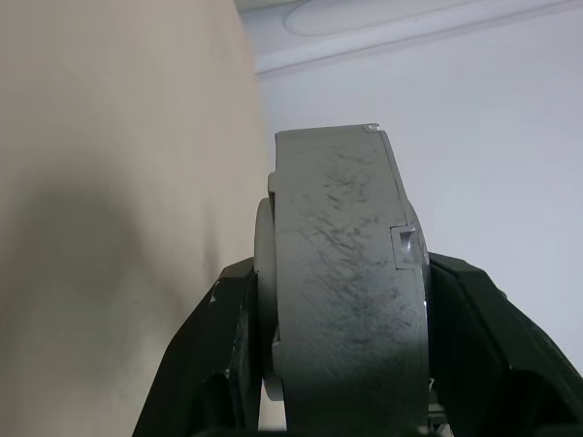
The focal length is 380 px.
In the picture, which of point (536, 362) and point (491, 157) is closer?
point (536, 362)

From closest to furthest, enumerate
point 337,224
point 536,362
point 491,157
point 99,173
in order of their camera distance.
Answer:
1. point 536,362
2. point 337,224
3. point 99,173
4. point 491,157

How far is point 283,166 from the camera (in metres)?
0.095

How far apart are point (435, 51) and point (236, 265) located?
3.275 ft

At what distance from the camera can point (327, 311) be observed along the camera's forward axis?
2.94 inches

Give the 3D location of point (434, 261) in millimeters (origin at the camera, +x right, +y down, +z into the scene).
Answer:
(32, 10, 85)

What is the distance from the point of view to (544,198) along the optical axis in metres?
0.826

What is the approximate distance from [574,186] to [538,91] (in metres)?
0.237

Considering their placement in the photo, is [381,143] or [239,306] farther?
[381,143]

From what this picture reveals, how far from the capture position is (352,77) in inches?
36.61

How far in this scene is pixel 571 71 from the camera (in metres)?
0.884

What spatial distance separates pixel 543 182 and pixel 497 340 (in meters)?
0.936

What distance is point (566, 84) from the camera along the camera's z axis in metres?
0.877

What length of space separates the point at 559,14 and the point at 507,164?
1.384 feet

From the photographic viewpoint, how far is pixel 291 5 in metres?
0.967

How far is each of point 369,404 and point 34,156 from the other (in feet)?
0.466

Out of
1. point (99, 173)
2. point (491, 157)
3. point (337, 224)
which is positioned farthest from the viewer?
point (491, 157)

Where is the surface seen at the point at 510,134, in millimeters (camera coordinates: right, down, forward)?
(500, -193, 863)

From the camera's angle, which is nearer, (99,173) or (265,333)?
(265,333)

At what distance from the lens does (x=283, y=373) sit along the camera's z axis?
73 mm

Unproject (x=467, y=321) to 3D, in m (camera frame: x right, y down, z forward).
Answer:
(0.032, 0.019, 0.068)

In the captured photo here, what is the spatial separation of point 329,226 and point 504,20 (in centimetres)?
110.5

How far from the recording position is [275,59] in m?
0.949
